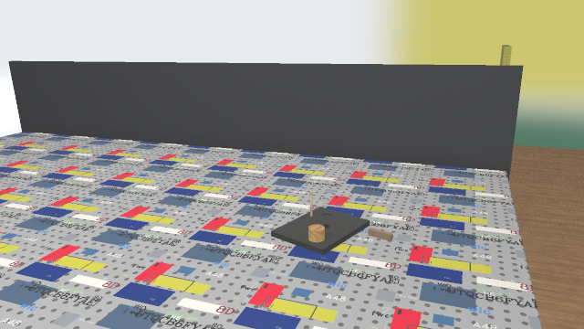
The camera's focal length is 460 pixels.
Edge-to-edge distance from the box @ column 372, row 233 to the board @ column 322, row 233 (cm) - 2.3 cm
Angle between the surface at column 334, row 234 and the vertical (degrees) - 90 degrees
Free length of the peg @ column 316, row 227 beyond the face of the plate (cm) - 2.5 cm
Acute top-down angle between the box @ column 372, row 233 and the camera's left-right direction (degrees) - 34 degrees
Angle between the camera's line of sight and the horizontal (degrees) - 17 degrees
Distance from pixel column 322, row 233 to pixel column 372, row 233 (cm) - 11.8 cm
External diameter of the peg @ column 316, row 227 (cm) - 3.3 cm
